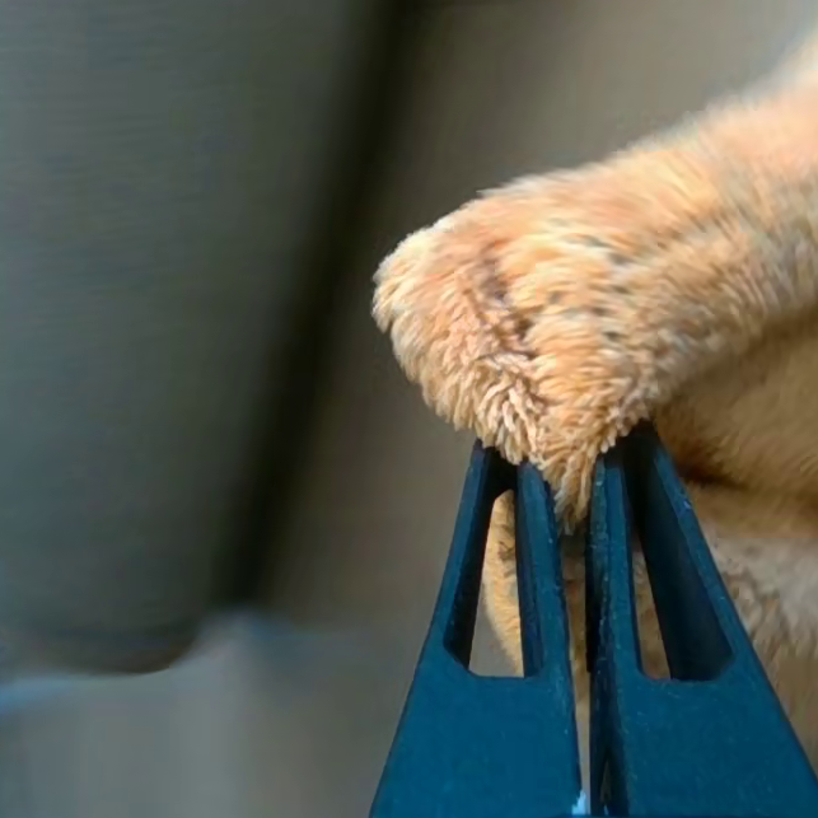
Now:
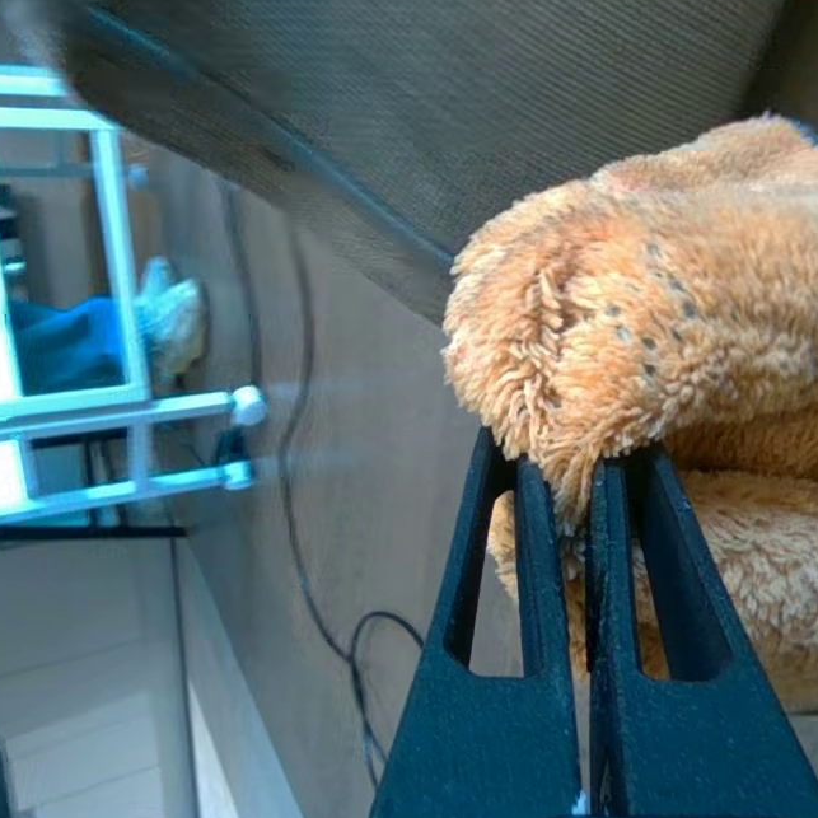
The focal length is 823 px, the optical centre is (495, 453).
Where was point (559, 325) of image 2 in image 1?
moved
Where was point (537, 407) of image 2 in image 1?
moved
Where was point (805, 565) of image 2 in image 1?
moved
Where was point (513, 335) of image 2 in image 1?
moved
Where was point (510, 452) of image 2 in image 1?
on the gripper
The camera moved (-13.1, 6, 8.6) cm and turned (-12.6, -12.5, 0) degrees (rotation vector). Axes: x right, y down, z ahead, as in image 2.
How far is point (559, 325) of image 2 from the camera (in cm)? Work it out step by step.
Same point in image 1: it moved, so can't triangulate
Depth ≈ 11.2 cm
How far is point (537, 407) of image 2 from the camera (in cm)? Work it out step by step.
Same point in image 1: it moved, so can't triangulate
Depth ≈ 11.0 cm
